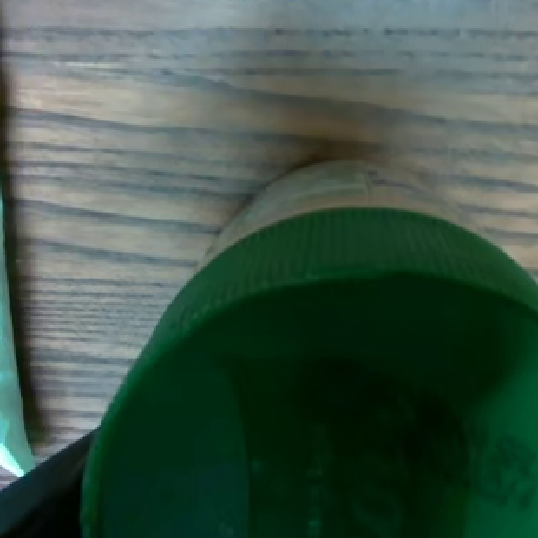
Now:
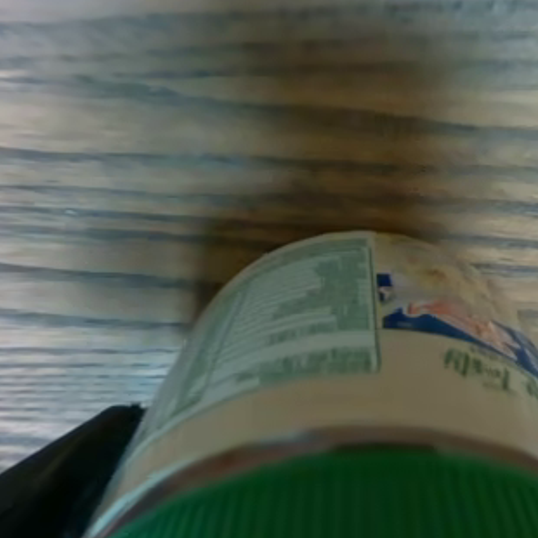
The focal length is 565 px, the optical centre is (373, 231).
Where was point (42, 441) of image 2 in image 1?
[96, 360]
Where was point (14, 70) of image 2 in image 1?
[113, 63]
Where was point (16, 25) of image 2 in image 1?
[119, 31]
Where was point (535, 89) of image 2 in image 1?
[489, 94]
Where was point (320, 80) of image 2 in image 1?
[334, 81]
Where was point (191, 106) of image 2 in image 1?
[240, 95]
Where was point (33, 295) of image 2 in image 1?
[106, 236]
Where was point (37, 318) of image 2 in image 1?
[106, 255]
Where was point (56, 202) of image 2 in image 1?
[132, 163]
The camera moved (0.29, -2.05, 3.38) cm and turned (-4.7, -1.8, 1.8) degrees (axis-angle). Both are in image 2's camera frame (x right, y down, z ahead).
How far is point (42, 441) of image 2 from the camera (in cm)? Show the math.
Same point in image 1: (96, 360)
Lens distortion: small
Without the rotation = (96, 360) rotated by (4.7, 1.8, -1.8) degrees = (125, 319)
Shift in y = 319 - 441 = -122 px
Pixels from centre = 319 - 231 = 88 px
Depth = (focal length * move down - pixels from centre * move ahead) / shift = (565 * (-2.05) - 88 * 3.38) / (-122) = (-1158.25 - 297.44) / (-122) = -1455.69 / (-122) = 11.9 cm
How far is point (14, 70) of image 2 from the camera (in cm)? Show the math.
Same point in image 1: (113, 63)
Lens distortion: small
Without the rotation = (113, 63) rotated by (4.7, 1.8, -1.8) degrees = (121, 22)
Shift in x = 121 - 14 = 107 px
Pixels from centre = 121 - 373 = -252 px
Depth = (focal length * move right - pixels from centre * move ahead) / shift = (565 * 0.29 - (-252) * 3.38) / 107 = (163.85 - (-851.76)) / 107 = 1015.61 / 107 = 9.5 cm
